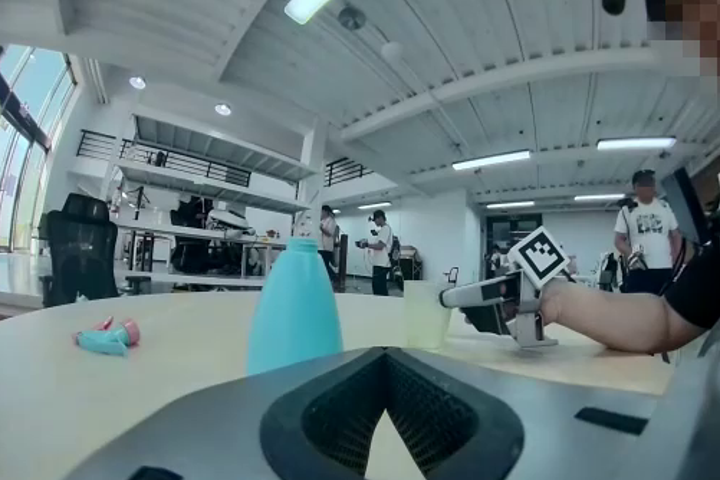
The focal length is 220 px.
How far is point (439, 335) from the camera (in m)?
0.303
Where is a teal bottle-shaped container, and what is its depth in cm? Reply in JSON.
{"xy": [296, 322], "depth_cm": 13.5}
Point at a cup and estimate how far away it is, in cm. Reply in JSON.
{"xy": [427, 316], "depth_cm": 30.4}
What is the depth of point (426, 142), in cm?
334.6
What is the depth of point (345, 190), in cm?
534.8
